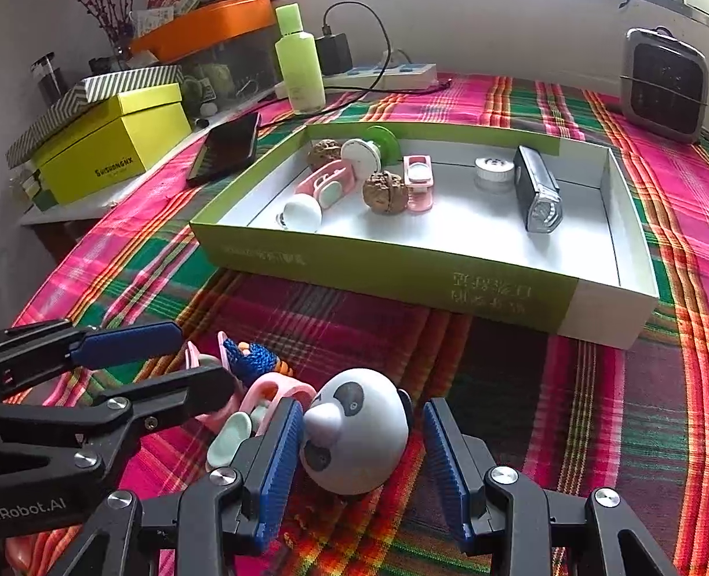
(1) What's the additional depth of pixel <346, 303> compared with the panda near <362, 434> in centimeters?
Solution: ~7.6cm
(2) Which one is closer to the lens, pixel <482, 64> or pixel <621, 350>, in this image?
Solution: Pixel <621, 350>
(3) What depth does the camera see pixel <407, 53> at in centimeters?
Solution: ~56.2cm
